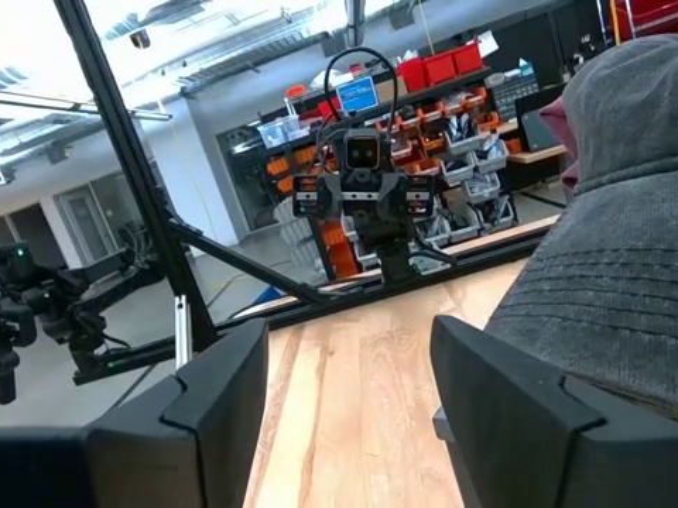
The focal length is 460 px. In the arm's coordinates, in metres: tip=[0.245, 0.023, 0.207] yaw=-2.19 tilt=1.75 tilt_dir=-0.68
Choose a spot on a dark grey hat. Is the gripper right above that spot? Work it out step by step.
Dark grey hat: at (627, 305)
Going straight down, the gripper lands: below the picture
Error right in the picture ≈ 0.071 m
Error up in the picture ≈ 0.010 m
Picture right, in the arm's axes = (cos(yaw), sin(yaw)) = (cos(-2.19), sin(-2.19)) = (-0.580, -0.814)
Picture up, in the arm's axes = (-sin(yaw), cos(yaw)) = (0.814, -0.580)
Move = error right · picture right + error up · picture up = 0.071 · (-0.580, -0.814) + 0.010 · (0.814, -0.580) = (-0.033, -0.064) m
Goal = tip + move = (0.245, 0.023) + (-0.033, -0.064) = (0.212, -0.041) m
Distance to move = √((-0.033)² + (-0.064)²) = 0.072 m
Lined up (within 0.02 m)? 0.072 ≥ 0.02, so no
